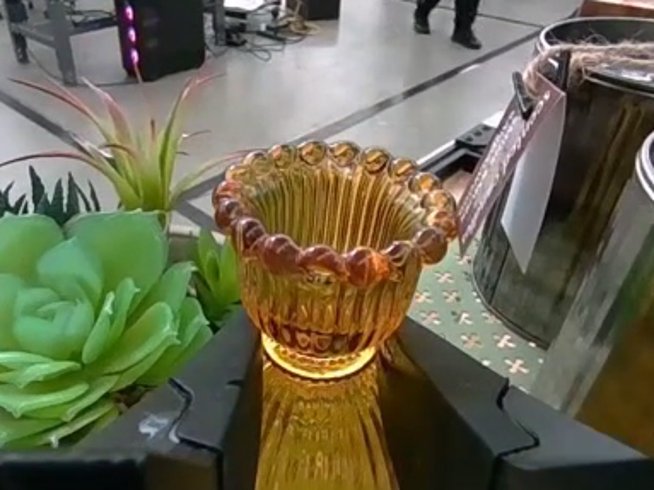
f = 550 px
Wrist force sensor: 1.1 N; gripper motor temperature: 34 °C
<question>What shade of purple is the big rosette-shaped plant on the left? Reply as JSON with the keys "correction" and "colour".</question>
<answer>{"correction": "The rosette-shaped plant is not purple", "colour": "light green"}</answer>
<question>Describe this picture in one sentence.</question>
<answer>A ribbed amber glass holder with a beaded rim sits between black gripper fingers, with green succulent-like plants on the left, glass containers on the right, and a grey floor behind.</answer>
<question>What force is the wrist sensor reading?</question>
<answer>The wrist force sensor reads 1.1 N.</answer>
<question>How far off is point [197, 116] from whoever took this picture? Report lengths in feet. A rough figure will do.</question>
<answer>9 feet.</answer>
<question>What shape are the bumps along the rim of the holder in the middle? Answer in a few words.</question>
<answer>Round, like beads</answer>
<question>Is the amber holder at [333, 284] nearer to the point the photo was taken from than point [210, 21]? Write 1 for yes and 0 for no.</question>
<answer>1</answer>
